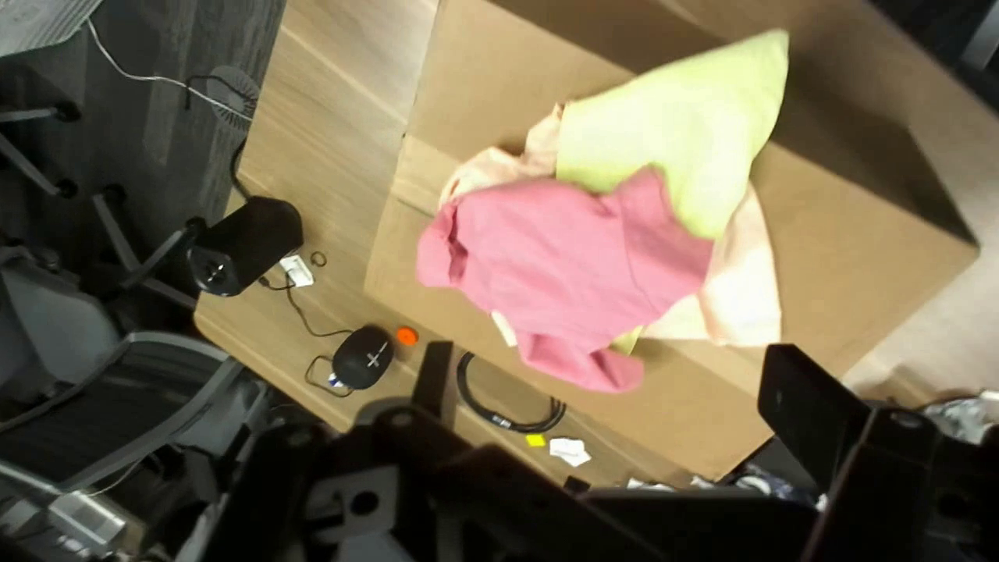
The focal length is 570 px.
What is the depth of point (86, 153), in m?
2.409
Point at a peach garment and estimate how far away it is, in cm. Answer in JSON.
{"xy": [727, 314], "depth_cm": 51.2}
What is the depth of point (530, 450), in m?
1.169
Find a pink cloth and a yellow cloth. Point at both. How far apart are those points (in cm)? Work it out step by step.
Pink cloth: at (567, 258), depth ≈ 47.1 cm
Yellow cloth: at (688, 119), depth ≈ 41.4 cm
Difference across the image ≈ 12.7 cm
Depth difference = 47.1 - 41.4 = 5.7 cm
Distance = √(difference across the image² + depth difference²) = √(12.7² + 5.7²) = 13.9 cm
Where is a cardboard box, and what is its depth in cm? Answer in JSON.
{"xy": [525, 55], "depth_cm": 46.1}
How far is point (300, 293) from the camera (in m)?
1.154
